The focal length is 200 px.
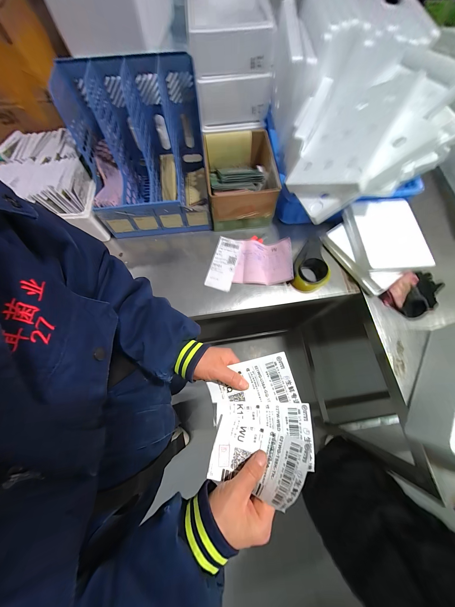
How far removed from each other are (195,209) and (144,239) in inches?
8.00

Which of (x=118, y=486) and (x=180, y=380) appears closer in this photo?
(x=118, y=486)

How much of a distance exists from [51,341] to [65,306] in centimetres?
3.3

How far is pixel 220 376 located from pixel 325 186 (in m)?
0.501

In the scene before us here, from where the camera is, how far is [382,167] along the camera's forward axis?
438 millimetres

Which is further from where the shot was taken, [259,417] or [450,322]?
[450,322]

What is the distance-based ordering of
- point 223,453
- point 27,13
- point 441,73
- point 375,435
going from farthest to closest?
point 375,435
point 27,13
point 441,73
point 223,453

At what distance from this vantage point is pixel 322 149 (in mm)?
522

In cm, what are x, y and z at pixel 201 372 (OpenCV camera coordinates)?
(-3.8, 10.1, 29.9)

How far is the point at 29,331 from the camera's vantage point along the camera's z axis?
0.158 m

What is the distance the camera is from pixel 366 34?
0.517 metres

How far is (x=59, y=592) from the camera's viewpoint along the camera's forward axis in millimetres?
142

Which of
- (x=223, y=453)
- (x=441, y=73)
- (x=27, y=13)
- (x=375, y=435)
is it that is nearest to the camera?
(x=223, y=453)

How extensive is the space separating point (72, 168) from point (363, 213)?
2.721 ft

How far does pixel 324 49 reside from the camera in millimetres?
522

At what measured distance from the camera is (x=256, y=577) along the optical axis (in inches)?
38.52

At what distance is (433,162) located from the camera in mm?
547

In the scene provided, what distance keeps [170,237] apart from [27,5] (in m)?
0.571

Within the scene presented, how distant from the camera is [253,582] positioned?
968 millimetres

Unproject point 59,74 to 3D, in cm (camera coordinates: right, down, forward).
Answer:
(-39.8, -54.3, 48.3)

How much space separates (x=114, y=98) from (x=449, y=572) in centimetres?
125.8

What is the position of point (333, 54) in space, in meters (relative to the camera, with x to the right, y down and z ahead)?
(0.280, -0.657, 0.539)

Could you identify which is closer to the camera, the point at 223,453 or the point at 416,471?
the point at 223,453
